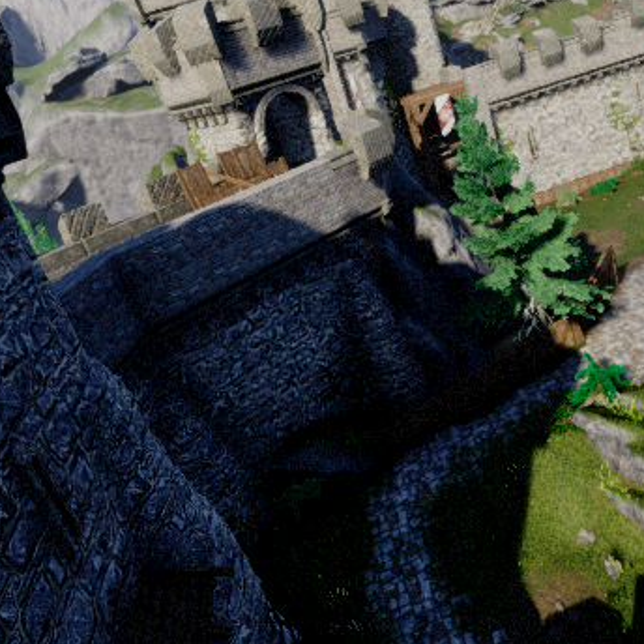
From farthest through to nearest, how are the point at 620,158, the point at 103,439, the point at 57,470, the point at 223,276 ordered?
the point at 620,158 > the point at 223,276 > the point at 103,439 > the point at 57,470

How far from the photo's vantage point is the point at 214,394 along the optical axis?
21.7 meters

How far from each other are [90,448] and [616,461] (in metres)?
13.4

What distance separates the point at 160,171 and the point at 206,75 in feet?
80.5

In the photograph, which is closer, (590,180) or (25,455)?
(25,455)

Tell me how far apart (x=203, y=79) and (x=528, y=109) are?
82.2 ft

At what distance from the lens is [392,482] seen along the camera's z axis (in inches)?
854

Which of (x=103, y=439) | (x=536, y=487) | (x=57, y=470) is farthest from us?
(x=536, y=487)

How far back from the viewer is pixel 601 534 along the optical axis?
1643cm

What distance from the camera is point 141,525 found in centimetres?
1304

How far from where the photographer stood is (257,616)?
15.2 m

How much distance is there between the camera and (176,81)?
83.8 feet

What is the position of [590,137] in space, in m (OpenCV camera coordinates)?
(19.49, -13.34, 39.86)

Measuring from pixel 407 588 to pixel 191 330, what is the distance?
10.2m

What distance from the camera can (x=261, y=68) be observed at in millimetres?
24084

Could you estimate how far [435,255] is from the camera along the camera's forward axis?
2572 cm

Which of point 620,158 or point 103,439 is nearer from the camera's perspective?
point 103,439

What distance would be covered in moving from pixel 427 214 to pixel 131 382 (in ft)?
44.6

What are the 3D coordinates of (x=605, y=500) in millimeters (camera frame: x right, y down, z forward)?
(7946, 4859, 16736)

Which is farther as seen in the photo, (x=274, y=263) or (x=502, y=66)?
(x=502, y=66)

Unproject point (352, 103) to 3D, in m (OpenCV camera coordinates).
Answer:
(2.20, -15.11, 39.46)

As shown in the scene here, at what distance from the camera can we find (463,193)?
21.2m

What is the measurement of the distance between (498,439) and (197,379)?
10327 mm
